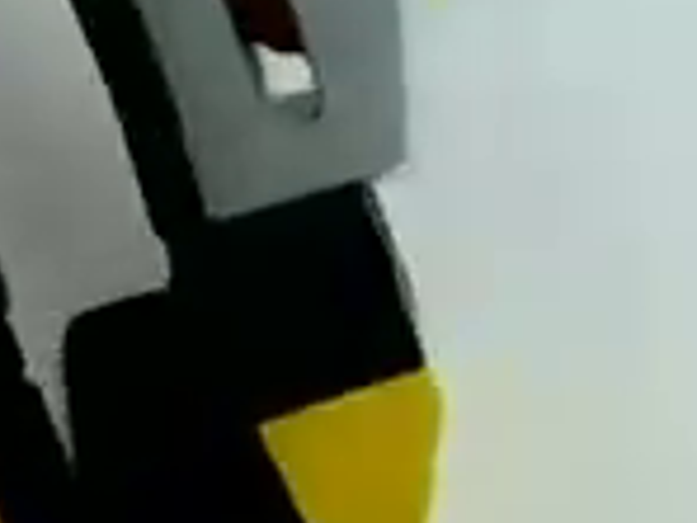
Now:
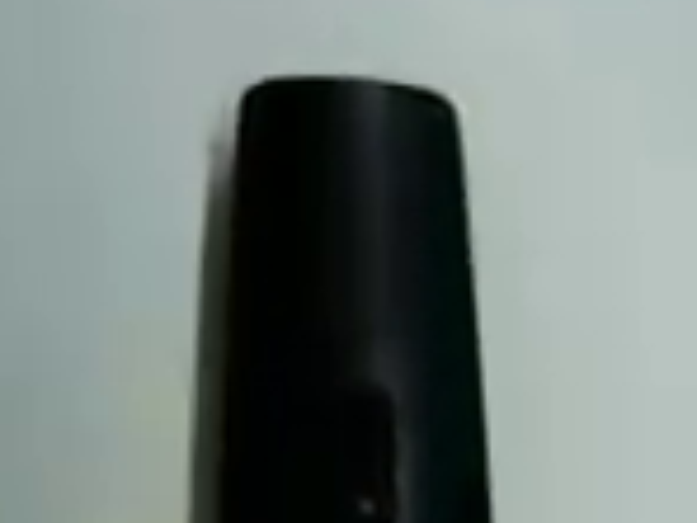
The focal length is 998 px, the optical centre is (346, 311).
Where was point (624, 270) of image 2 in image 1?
out of view
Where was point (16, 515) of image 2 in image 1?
out of view
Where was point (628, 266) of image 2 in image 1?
out of view
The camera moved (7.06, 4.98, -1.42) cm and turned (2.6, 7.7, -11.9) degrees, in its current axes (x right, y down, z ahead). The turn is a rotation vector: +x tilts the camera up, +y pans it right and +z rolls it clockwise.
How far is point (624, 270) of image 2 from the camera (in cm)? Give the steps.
In image 1: out of view, so can't triangulate
Depth by eye ≈ 16.4 cm
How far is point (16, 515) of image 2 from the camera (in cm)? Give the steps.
In image 1: out of view, so can't triangulate
Depth by eye ≈ 14.2 cm
